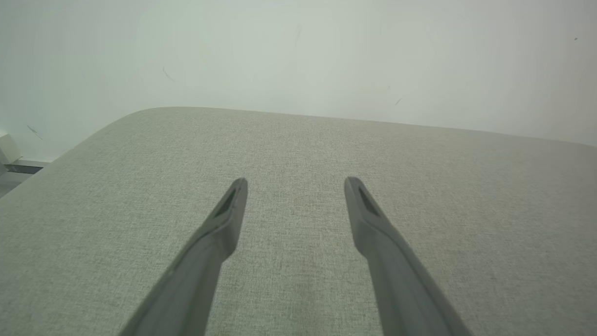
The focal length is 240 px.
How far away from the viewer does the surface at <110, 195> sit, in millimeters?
234 mm
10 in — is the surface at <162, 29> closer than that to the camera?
no
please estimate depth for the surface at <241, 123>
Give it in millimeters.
399 mm
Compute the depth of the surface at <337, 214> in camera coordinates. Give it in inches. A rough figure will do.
9 in
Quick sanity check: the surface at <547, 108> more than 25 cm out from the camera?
yes
